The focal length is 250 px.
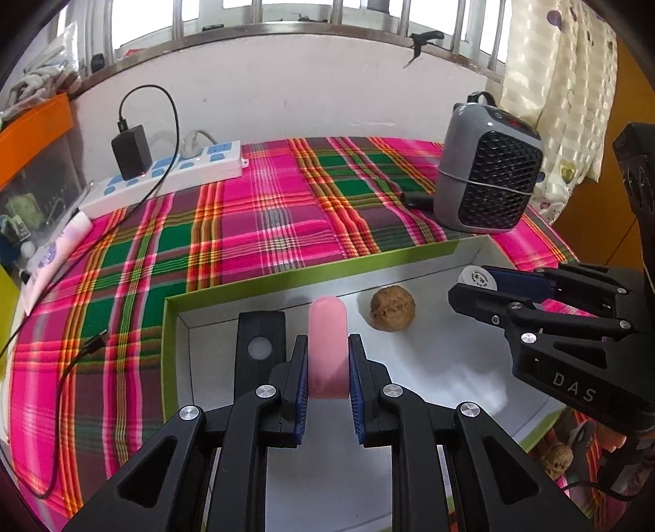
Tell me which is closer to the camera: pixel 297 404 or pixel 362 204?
pixel 297 404

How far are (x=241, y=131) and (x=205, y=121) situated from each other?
7.1cm

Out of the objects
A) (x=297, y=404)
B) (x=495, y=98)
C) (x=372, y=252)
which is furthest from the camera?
(x=495, y=98)

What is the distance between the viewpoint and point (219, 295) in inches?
5.25

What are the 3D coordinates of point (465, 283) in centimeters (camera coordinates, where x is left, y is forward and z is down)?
(-8.3, 13.5, 0.3)

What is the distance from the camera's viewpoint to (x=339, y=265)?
5.85 inches

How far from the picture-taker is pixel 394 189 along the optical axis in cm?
27.6

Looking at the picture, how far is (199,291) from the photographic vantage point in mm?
127

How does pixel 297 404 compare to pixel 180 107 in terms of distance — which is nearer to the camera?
pixel 297 404

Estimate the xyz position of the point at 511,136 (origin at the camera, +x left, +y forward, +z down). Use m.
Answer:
(-0.154, 0.144, -0.119)

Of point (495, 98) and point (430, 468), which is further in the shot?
point (495, 98)

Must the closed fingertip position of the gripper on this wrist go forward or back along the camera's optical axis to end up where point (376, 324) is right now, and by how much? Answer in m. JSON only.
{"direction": "forward", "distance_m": 0.022}

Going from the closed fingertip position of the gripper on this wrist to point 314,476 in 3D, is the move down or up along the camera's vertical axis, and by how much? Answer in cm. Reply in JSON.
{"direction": "down", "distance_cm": 6.6}

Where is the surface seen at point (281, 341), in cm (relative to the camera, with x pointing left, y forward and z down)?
(2.4, 12.5, 3.3)

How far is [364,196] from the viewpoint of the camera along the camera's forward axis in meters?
0.26

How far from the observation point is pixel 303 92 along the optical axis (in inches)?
14.02

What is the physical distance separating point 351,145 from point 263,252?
10.51 inches

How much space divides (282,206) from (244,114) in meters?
0.27

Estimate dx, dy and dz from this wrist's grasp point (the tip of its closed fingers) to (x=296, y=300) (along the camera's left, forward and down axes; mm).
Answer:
(19, 28, -21)

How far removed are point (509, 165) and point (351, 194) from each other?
16.7cm

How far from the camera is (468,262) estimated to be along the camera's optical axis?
197mm

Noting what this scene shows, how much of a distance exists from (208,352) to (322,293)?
0.268ft

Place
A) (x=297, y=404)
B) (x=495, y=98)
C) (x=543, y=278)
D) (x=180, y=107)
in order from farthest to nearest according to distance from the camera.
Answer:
(x=495, y=98), (x=180, y=107), (x=543, y=278), (x=297, y=404)

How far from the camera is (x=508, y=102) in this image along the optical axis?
0.37 m

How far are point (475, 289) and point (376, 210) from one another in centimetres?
14.4

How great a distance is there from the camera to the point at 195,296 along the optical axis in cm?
12.8

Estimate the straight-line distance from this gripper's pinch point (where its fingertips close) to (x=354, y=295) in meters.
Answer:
0.05
